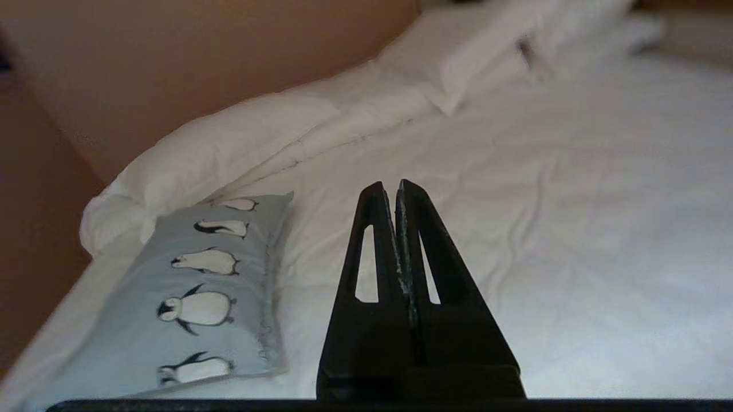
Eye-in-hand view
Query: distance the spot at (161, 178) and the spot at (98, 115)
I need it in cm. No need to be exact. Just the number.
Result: 165
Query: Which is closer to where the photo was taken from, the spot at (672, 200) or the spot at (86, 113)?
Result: spot at (672, 200)
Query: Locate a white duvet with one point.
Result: (572, 229)
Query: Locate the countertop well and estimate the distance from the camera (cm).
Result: Not in view.
